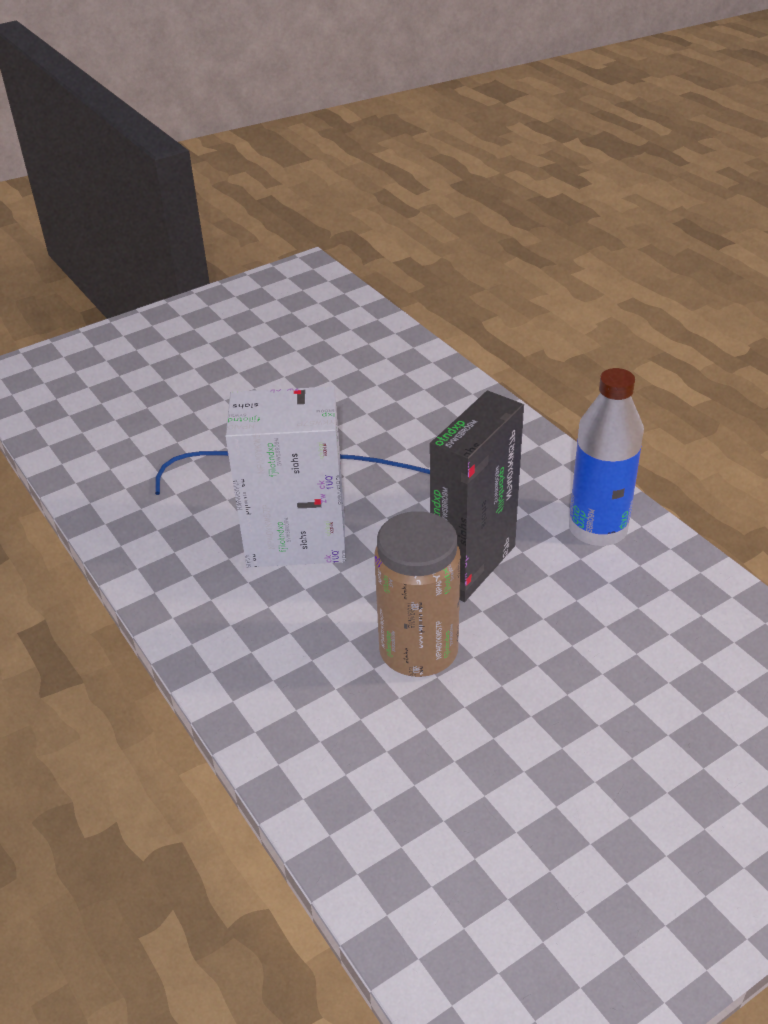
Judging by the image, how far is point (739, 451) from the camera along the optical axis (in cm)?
216.1

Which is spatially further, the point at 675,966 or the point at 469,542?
the point at 469,542

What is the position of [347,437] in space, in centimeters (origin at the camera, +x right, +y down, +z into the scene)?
(-4.0, -8.1, 120.3)

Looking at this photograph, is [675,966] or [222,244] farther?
[222,244]

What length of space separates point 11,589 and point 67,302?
97.0 cm

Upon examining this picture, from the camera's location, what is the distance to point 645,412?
226.5 centimetres

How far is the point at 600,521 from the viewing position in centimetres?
104.3

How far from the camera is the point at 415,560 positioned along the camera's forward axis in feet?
2.83

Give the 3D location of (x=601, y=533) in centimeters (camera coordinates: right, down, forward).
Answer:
(20.7, 2.0, 105.3)

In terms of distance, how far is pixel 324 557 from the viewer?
1.05 metres

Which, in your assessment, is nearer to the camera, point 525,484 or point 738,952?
point 738,952

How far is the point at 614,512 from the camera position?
3.401ft

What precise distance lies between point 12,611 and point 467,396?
3.356ft

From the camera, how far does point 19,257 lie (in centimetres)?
283.8

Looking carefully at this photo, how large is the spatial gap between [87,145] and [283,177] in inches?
39.87

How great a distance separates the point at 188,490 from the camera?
1.15 m

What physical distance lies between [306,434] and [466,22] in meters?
3.01
